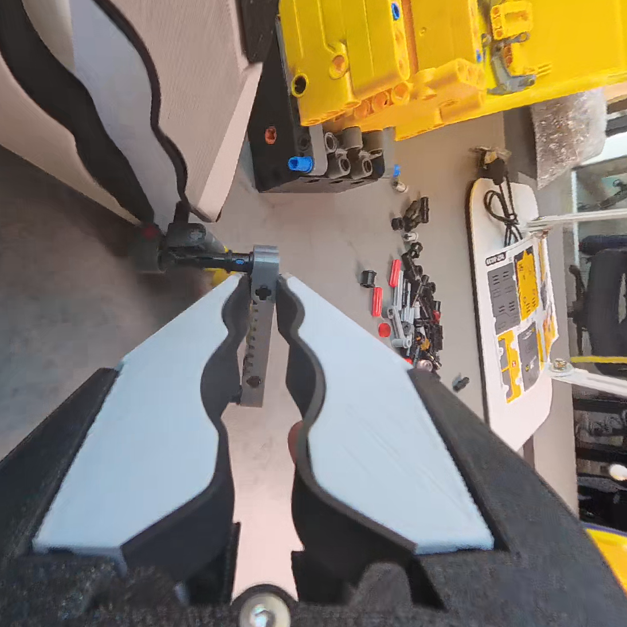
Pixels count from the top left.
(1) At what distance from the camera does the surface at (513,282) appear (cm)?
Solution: 39.6
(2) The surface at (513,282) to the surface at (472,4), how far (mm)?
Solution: 249
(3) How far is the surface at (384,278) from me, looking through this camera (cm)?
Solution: 26.9
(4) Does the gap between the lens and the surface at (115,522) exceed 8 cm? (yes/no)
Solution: no
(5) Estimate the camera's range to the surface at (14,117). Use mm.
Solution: 96
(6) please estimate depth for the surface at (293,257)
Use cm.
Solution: 21.1
